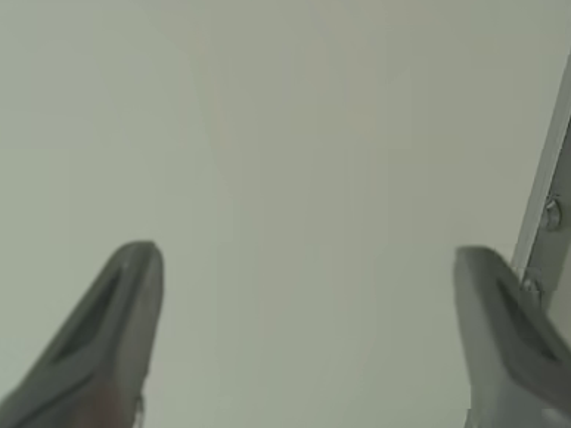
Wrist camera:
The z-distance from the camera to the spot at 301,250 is 75.9cm.
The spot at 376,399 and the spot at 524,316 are 81.7cm apart.
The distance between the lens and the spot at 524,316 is 9.2cm.
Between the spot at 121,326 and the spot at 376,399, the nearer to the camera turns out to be the spot at 121,326.
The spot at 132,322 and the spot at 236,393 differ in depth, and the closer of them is the spot at 132,322.
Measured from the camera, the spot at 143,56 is 63.4cm away.
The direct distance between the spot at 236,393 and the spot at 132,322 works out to 76.7cm.
